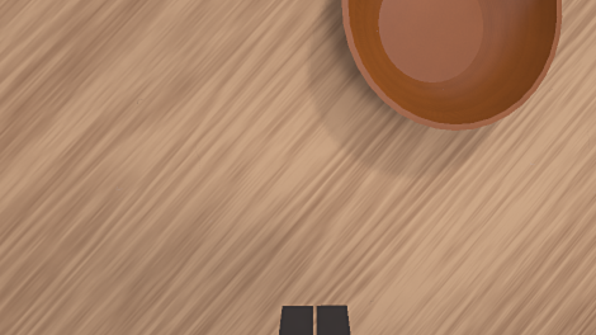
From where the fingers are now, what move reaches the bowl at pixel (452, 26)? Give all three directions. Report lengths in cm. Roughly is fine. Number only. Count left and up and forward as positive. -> [-8, 10, 13]
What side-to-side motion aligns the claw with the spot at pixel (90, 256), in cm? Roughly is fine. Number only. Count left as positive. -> 11
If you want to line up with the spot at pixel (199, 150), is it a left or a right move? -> left
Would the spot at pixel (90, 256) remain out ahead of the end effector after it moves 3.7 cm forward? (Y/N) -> Y
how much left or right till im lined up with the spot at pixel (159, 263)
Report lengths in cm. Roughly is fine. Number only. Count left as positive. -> 8
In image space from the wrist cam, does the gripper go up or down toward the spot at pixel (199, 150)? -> up
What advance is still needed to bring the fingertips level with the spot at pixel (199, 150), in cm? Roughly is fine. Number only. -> 10
